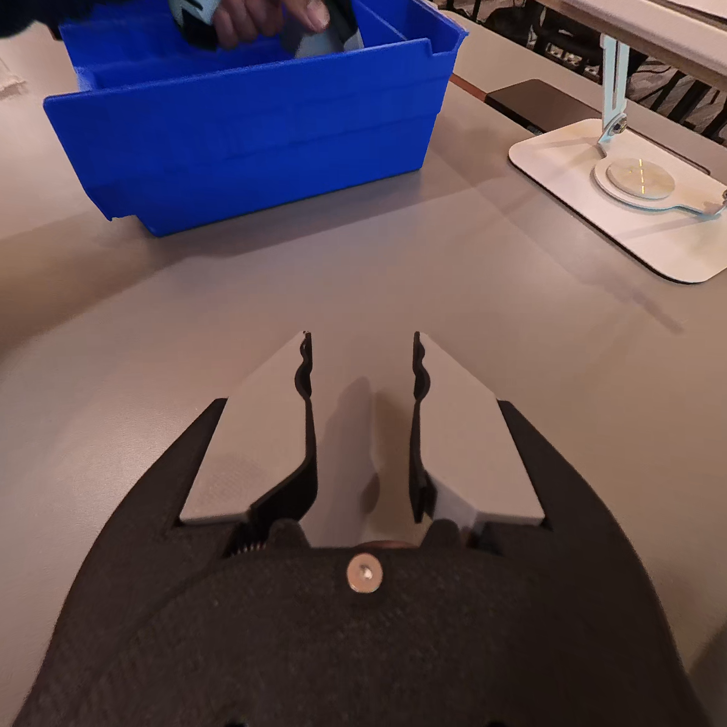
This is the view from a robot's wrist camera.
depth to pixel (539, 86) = 41 centimeters
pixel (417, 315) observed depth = 23 centimeters
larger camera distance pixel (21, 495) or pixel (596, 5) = pixel (596, 5)
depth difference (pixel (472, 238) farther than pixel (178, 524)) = 21 centimeters
